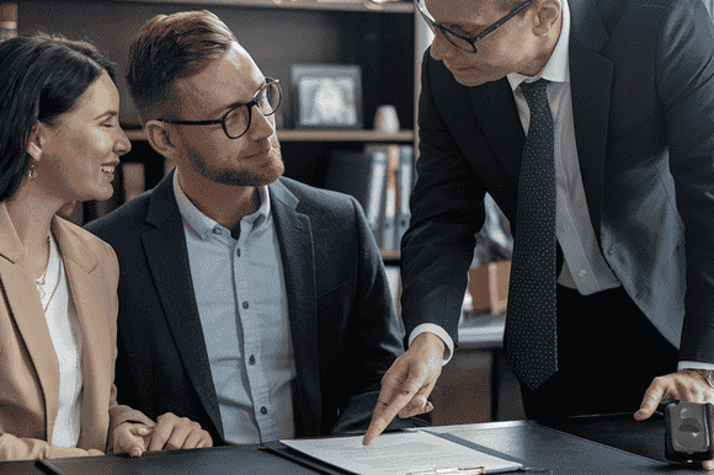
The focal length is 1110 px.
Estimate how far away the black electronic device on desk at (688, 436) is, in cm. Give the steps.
Edges: (688, 402), (688, 463)
True span: about 7.9 cm
Apparent span = 463 - 402 = 61 px
Distance = focal length * true span / apparent span = 1110 * 7.9 / 61 = 143.8 cm
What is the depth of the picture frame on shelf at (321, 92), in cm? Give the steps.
Edges: (292, 96), (361, 96)
True span: about 23.9 cm
Apparent span = 361 - 292 = 69 px
Distance = focal length * true span / apparent span = 1110 * 23.9 / 69 = 384.5 cm
